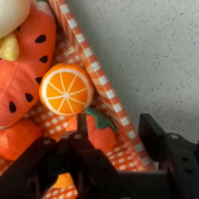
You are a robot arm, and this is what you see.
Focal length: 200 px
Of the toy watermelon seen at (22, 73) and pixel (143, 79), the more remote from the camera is pixel (143, 79).
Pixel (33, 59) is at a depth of 19 cm.
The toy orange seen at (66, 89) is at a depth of 19 cm.
